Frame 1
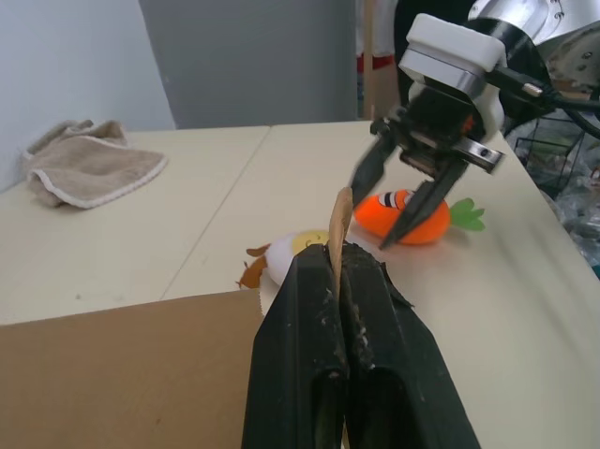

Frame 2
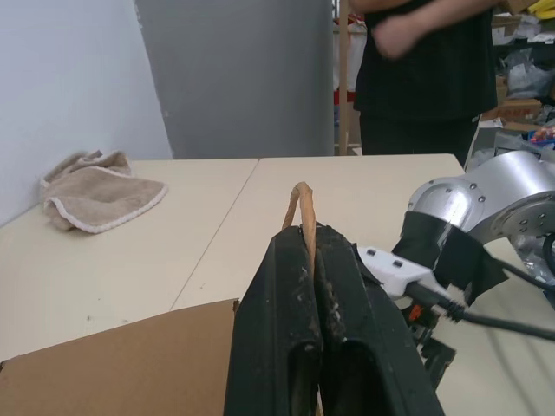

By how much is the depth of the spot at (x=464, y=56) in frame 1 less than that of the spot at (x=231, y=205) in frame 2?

41.2 centimeters

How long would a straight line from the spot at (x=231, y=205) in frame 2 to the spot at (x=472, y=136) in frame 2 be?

Approx. 67.7 centimeters

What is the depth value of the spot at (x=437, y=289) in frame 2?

Approx. 21.8 centimeters

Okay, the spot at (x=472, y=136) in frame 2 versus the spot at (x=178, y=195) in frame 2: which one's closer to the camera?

The spot at (x=178, y=195) in frame 2

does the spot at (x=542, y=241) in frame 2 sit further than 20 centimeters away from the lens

Yes

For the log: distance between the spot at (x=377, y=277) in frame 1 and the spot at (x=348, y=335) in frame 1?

Approx. 1.4 centimeters

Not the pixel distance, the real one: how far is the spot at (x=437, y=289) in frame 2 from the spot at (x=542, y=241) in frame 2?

Approx. 15.8 centimeters

